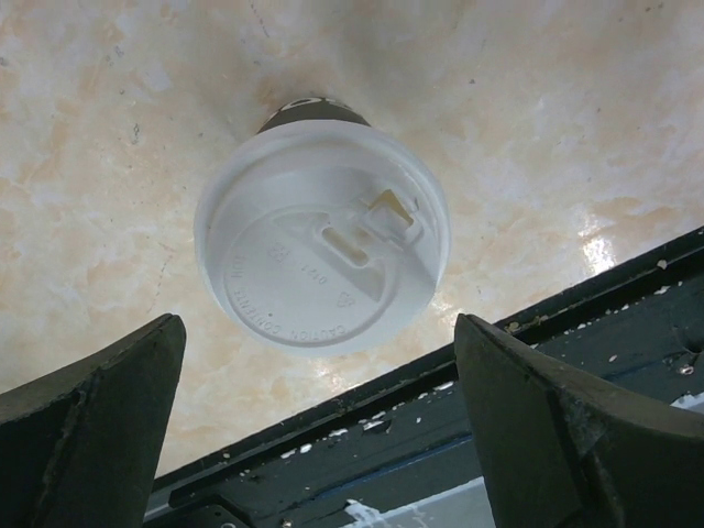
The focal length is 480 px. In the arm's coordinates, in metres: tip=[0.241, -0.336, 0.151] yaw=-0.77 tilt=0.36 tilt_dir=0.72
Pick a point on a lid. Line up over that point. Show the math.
Lid: pixel (321, 228)
Spot straight below the gripper: (316, 293)
Offset right in the picture ≈ 0.001 m
Offset up in the picture ≈ 0.026 m
Picture right, in the arm's axes = (cos(yaw), sin(yaw)) = (cos(-0.77), sin(-0.77)) = (0.718, -0.696)
Picture up, in the arm's axes = (-sin(yaw), cos(yaw)) = (0.696, 0.718)
Move = offset right × picture right + offset up × picture up = 0.001 × (0.718, -0.696) + 0.026 × (0.696, 0.718) = (0.019, 0.018) m
New position = tip + move = (0.241, -0.336) + (0.019, 0.018) = (0.260, -0.318) m
Distance to move = √(0.019² + 0.018²) = 0.026 m
Lined up already (within 0.02 m)? 0.026 ≥ 0.02, so no
